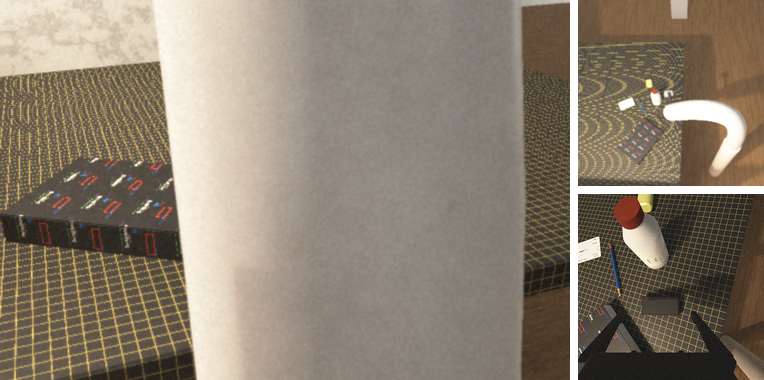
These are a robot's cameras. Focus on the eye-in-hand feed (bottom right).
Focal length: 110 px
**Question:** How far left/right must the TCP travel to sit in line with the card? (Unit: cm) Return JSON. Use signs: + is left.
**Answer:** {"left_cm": 17.9}

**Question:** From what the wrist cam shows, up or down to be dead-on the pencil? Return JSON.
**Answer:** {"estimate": "up"}

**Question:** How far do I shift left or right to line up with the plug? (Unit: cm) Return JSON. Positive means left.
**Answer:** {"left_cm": 2.4}

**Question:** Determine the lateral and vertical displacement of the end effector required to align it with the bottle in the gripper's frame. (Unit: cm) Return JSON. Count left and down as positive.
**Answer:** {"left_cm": 1.9, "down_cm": -10.6}

